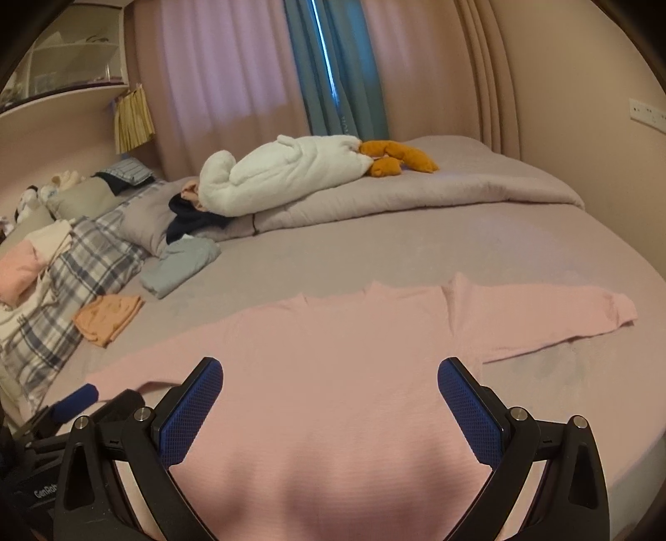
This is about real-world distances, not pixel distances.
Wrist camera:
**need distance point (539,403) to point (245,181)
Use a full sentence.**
The real-world distance between point (539,403) and point (245,181) is approximately 25.4 in.

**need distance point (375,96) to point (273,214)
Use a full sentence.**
The real-world distance between point (375,96) and point (273,214) is approximately 33.7 in.

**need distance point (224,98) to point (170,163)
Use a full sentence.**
The real-world distance between point (224,98) and point (170,163) is approximately 18.5 in.

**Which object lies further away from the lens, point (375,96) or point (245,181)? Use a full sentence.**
In terms of distance to the camera, between point (375,96) and point (245,181) the larger belongs to point (375,96).

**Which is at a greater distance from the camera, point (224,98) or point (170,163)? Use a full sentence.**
Comparing point (170,163) and point (224,98), the more distant object is point (170,163).

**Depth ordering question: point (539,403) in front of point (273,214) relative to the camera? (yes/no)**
Yes.

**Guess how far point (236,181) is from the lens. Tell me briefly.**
Point (236,181) has a depth from the camera of 21.0 in.

